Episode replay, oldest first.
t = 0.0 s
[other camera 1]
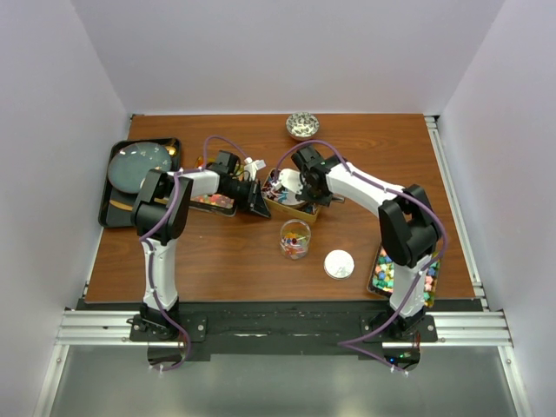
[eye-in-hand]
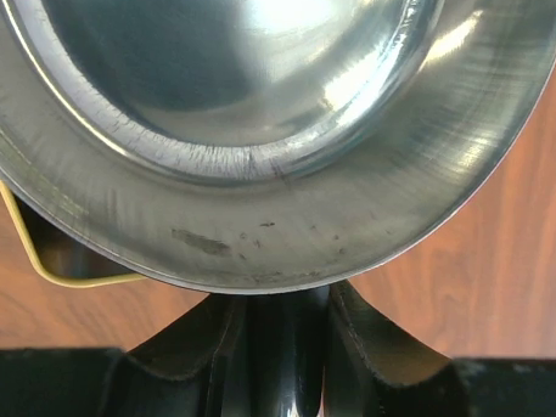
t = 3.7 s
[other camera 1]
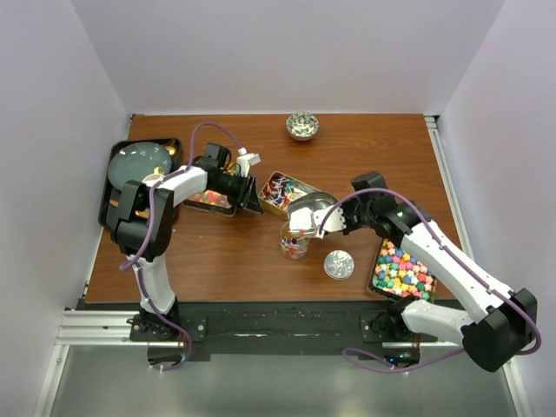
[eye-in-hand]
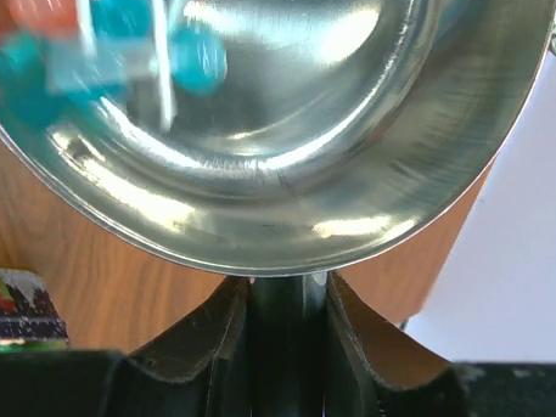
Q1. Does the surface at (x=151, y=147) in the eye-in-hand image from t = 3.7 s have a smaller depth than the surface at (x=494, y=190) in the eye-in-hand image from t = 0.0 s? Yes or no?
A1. Yes

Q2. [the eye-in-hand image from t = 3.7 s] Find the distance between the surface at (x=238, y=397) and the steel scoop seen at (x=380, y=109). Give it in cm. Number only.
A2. 8.0

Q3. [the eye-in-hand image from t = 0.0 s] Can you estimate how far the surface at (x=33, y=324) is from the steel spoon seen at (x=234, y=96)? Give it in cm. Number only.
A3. 14.2

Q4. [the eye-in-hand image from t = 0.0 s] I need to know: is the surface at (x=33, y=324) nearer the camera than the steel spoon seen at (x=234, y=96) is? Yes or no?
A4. No

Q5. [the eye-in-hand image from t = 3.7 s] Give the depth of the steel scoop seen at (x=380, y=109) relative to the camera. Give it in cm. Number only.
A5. 12.7

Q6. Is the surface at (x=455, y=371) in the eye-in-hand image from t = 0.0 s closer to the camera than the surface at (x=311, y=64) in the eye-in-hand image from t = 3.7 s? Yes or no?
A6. Yes

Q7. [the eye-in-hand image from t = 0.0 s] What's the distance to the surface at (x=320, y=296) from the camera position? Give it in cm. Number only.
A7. 11.2

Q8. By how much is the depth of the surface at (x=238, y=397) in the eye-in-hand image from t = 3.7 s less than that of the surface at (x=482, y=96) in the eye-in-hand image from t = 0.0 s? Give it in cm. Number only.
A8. 2.1

